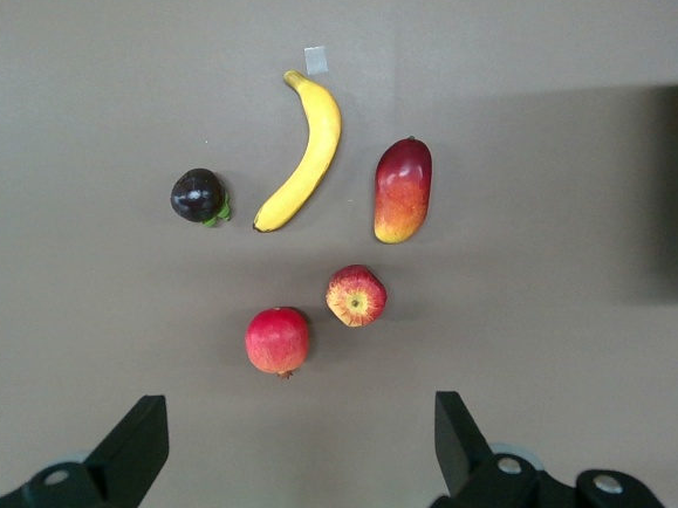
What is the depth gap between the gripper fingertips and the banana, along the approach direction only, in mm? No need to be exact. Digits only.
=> 364
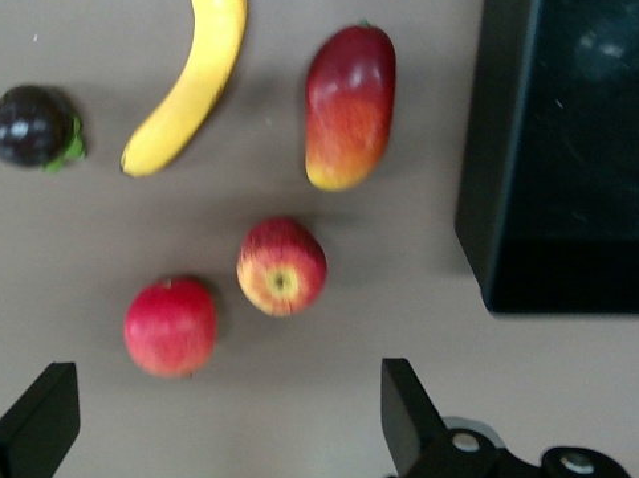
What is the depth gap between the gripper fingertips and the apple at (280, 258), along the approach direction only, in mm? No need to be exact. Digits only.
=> 219
